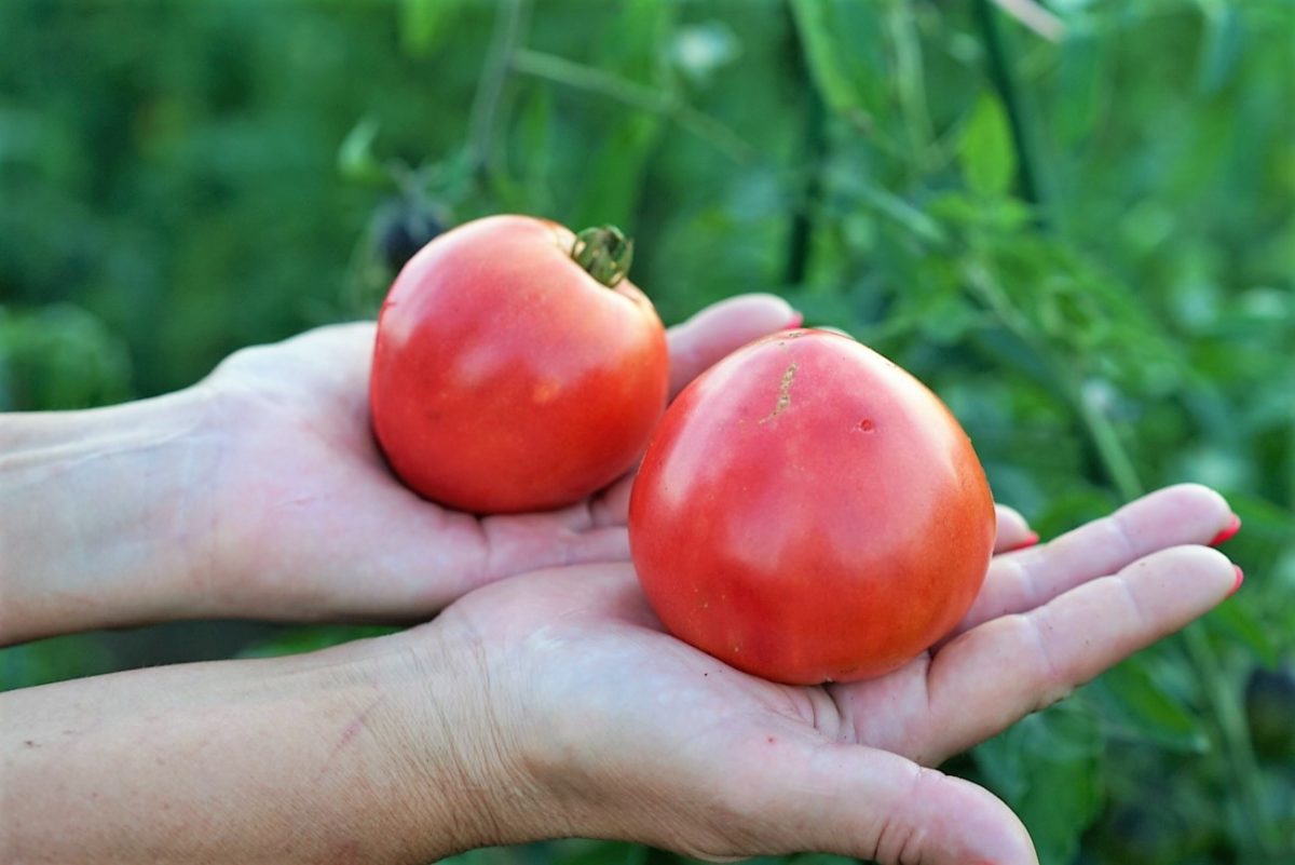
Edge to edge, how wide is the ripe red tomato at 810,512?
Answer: About 8.7 cm.
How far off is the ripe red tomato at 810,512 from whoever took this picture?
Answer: About 49.4 cm.
